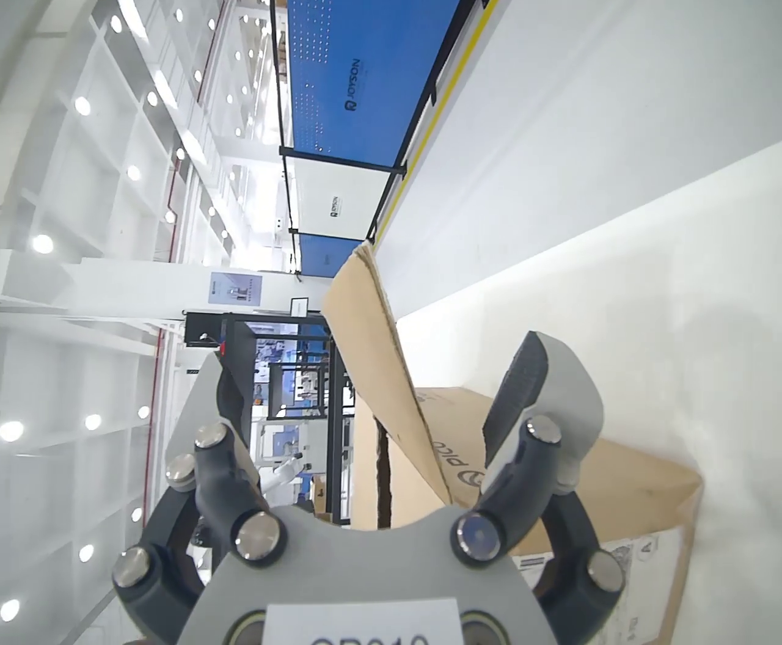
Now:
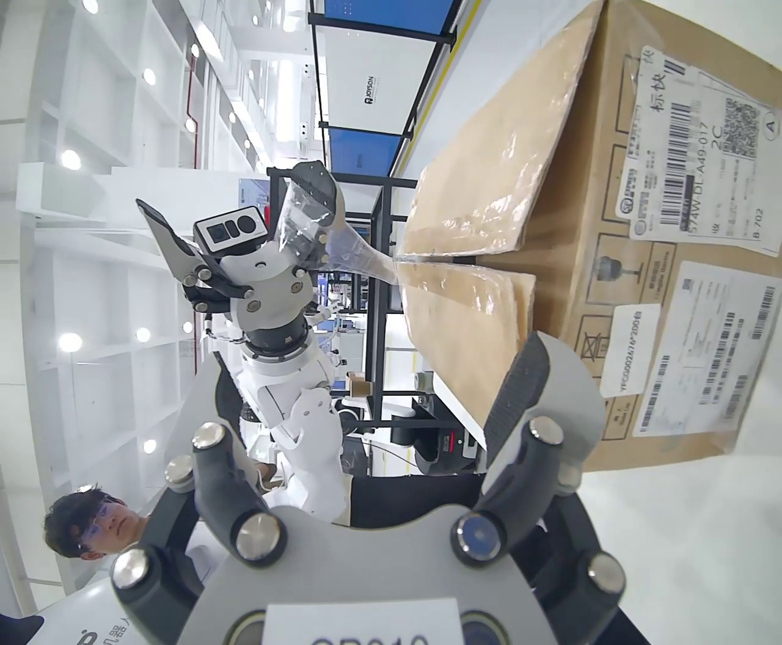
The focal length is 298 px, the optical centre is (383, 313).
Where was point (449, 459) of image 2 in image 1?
hidden
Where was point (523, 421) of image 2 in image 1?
on the gripper
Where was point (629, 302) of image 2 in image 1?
out of view
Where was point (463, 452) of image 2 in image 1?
hidden
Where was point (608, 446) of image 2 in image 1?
out of view
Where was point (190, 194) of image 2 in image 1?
[159, 284]
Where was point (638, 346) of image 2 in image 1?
out of view
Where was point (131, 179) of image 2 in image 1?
[99, 269]
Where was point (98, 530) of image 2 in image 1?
out of view
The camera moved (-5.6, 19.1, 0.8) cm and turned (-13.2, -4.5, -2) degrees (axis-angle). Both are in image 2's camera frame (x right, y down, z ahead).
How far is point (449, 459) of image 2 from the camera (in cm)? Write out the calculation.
Same point in image 1: hidden, so can't triangulate
Estimated depth ≈ 134.4 cm
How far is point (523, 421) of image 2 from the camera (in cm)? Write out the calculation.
Same point in image 1: it moves with the camera, so can't triangulate
Estimated depth ≈ 7.3 cm
